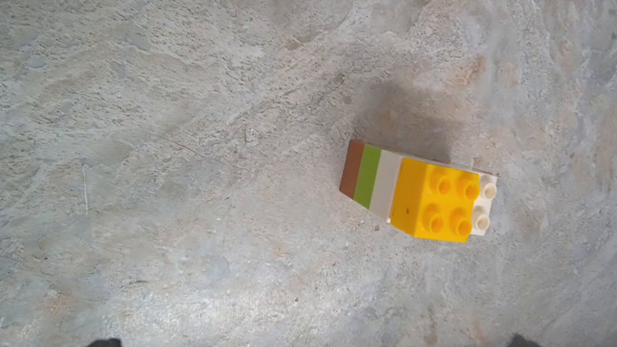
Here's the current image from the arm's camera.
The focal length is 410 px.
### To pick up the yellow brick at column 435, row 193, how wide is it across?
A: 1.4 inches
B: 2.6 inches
A: 1.4 inches

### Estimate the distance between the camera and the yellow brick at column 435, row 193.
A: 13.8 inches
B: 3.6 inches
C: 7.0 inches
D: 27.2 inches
C: 7.0 inches

